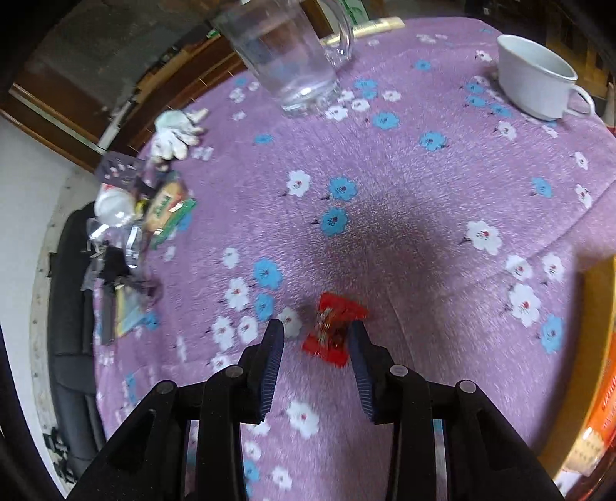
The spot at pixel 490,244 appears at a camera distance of 11.9 cm.
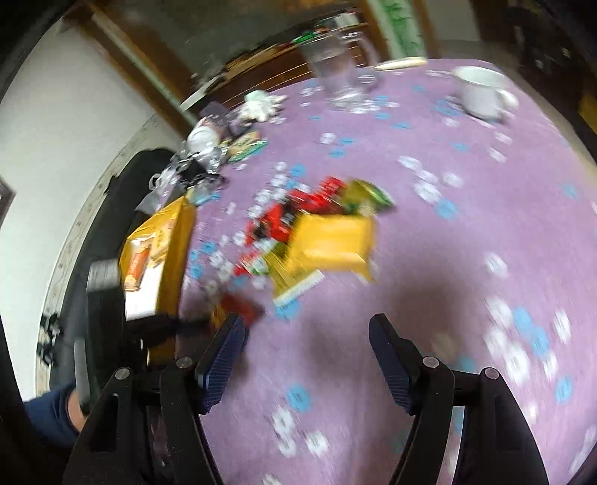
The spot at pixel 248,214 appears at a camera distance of 31.2 cm.
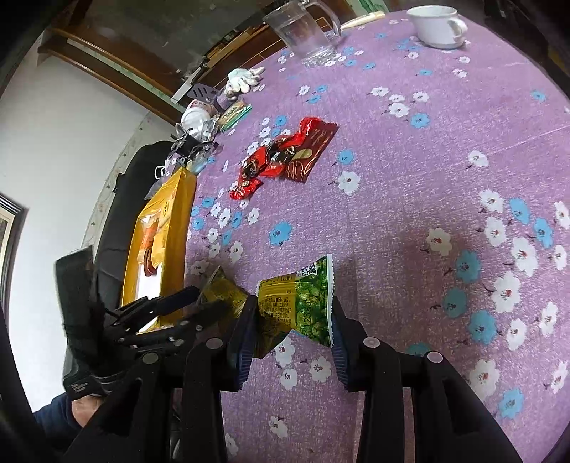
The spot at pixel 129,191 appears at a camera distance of 113.4 cm.
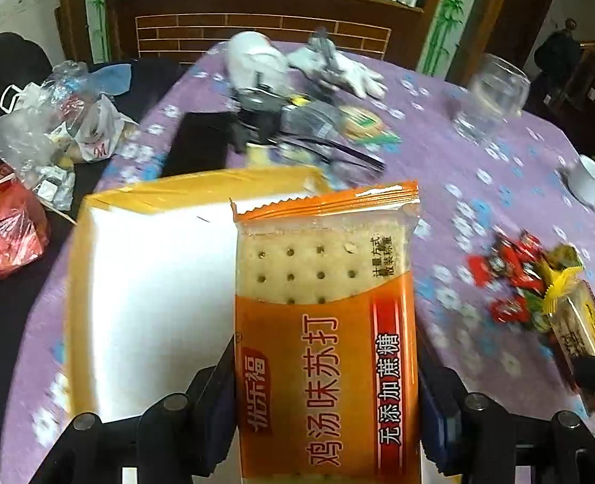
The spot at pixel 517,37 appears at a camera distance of 332.6 cm.
